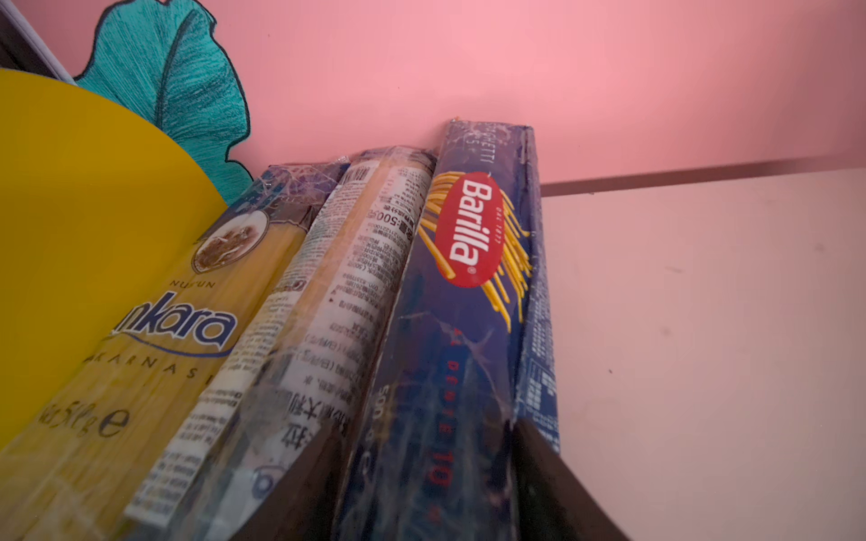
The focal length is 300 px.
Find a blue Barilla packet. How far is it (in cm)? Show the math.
Location: (464, 363)
Edges: (389, 321), (552, 364)
Size in pixels = √((552 - 389)² + (364 - 321)²) = 169 px
Actual size ≈ 6.0 cm
Distance = focal length · actual size / size in pixels = 300 · 6.0 / 169 = 10.7 cm
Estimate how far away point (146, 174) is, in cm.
18.1
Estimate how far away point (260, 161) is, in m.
0.30
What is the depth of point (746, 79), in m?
0.23
